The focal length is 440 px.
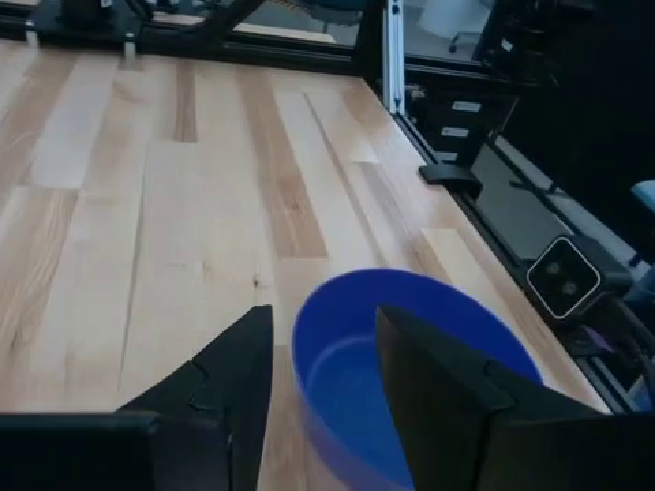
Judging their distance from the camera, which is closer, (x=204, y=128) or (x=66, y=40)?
(x=204, y=128)

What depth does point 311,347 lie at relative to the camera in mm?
239

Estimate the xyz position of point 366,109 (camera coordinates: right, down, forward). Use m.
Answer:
(0.046, -0.167, 0.551)

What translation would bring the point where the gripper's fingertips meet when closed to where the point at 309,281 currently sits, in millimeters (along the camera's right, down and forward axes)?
(-14, 5, 193)

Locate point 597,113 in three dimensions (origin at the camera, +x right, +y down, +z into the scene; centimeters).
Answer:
(133.8, -65.7, 232.1)

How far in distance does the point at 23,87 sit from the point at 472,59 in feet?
2.098

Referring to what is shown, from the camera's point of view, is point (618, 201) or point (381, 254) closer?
point (381, 254)

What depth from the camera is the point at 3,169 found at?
316 millimetres

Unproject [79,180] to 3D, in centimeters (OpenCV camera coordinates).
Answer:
(-19.2, -5.0, 32.6)

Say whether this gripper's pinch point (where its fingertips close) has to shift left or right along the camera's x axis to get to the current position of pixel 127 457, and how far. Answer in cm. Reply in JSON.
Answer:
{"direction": "left", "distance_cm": 1.6}

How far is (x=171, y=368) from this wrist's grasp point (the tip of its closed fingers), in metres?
0.152

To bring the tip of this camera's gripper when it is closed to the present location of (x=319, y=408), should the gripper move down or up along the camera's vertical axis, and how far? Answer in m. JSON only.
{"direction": "down", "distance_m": 0.066}

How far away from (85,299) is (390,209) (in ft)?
0.826

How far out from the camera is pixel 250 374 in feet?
0.231

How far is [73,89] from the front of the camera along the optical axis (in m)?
0.434

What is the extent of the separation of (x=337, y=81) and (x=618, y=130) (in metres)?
2.139

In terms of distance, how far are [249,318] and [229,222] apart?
24.6 centimetres

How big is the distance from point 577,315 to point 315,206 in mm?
202

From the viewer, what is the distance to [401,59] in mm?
572

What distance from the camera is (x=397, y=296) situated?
0.854 ft

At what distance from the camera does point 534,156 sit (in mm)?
2679

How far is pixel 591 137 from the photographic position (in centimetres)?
235.3

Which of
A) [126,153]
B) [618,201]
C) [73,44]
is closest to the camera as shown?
[126,153]

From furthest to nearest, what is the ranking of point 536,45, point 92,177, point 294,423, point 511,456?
1. point 536,45
2. point 92,177
3. point 294,423
4. point 511,456

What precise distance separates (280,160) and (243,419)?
14.36 inches

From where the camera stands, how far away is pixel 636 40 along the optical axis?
2.142 m

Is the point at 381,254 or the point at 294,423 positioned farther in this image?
the point at 381,254
